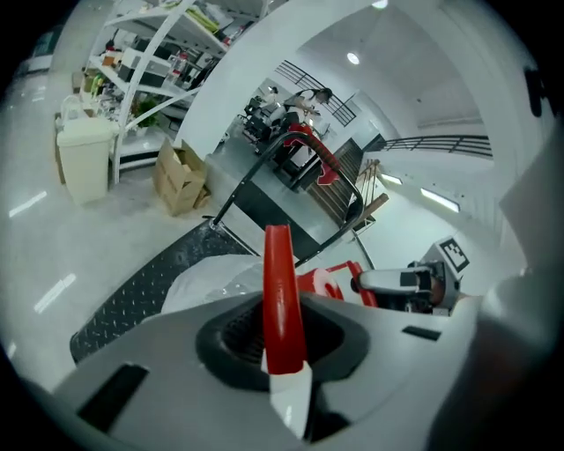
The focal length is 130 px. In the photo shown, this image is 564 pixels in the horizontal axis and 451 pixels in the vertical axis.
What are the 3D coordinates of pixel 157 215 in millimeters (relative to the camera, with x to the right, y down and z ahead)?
(-773, -63, 662)

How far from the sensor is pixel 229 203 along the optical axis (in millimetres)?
623

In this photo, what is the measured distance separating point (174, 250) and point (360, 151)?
24.140 feet

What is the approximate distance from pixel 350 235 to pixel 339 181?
152.1 centimetres

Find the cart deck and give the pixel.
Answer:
(142, 286)

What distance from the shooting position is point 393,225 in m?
3.14

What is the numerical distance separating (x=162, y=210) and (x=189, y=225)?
209 mm

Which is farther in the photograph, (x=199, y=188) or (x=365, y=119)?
(x=365, y=119)

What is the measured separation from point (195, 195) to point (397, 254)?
12.781 feet

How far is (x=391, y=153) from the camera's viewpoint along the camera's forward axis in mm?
3185

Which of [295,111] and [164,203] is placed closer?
[164,203]

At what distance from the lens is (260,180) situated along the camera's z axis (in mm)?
1452

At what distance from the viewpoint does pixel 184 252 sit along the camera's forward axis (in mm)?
522

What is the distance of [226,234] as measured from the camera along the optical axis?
743mm

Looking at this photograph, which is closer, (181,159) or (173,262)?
(173,262)

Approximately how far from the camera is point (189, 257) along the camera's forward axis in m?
0.53

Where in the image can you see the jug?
(216, 277)

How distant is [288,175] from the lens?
8.419 feet

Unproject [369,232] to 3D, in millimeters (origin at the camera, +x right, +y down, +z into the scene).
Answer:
(2852, 216, 3786)
